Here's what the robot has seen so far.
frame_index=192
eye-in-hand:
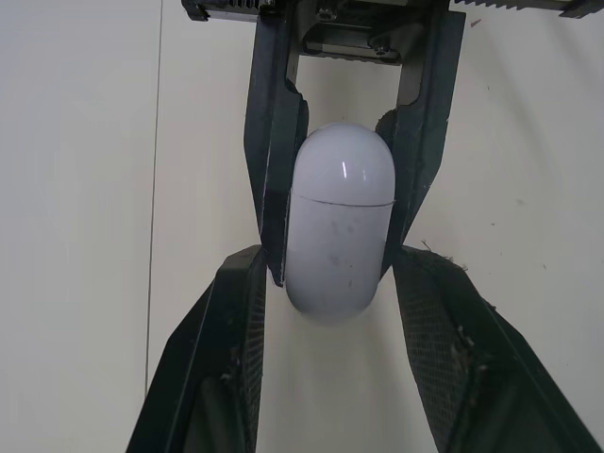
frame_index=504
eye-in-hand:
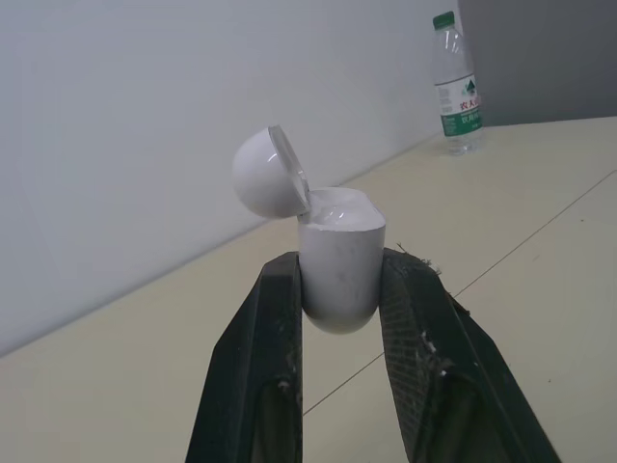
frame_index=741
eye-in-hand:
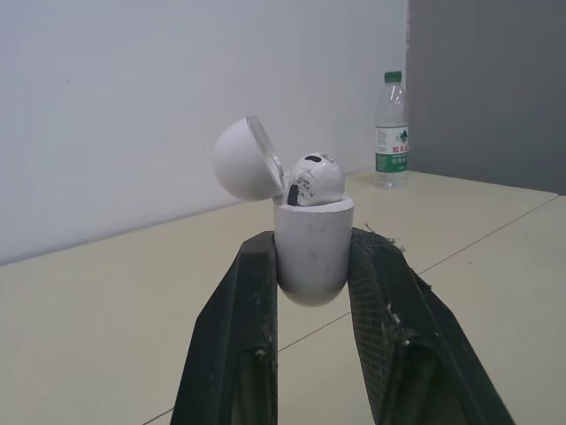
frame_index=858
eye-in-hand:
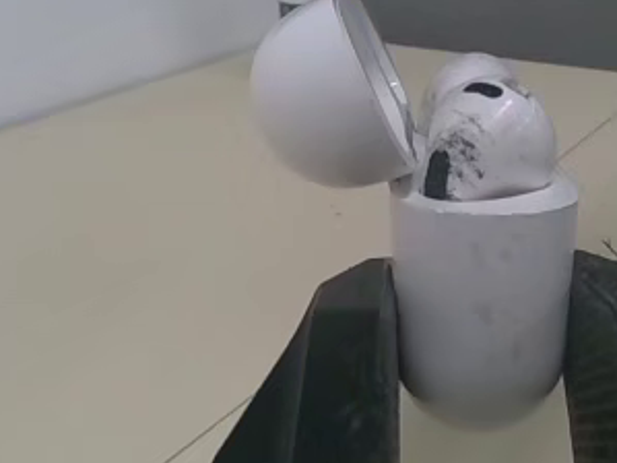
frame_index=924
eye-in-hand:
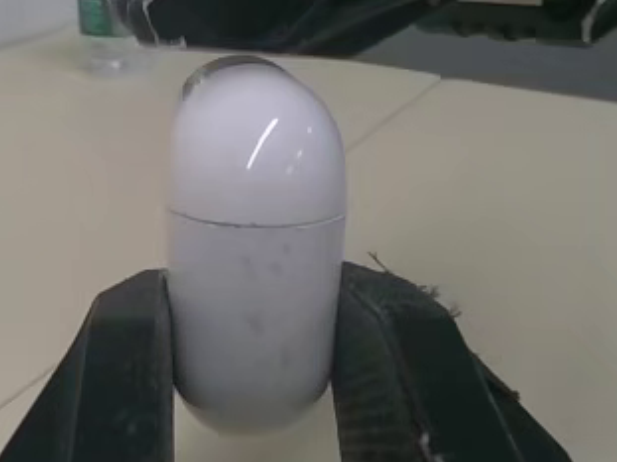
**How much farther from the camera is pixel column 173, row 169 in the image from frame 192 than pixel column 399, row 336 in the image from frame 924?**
206 mm

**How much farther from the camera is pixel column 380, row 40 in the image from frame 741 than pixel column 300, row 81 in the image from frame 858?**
796 mm

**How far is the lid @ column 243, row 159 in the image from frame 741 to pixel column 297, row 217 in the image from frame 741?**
18 mm

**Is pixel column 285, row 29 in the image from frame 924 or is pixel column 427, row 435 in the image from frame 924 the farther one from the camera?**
Pixel column 285, row 29 in the image from frame 924

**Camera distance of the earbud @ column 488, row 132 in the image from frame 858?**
81 mm

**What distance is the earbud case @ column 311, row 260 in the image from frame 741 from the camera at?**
84 mm

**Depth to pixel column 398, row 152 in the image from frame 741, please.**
728 mm

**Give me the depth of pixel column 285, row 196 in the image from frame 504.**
81 mm

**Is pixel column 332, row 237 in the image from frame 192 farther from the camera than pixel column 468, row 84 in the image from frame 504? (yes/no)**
No

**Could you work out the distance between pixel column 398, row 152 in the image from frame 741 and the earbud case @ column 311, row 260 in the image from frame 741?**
697 mm

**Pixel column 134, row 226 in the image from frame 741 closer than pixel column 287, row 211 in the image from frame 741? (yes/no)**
No

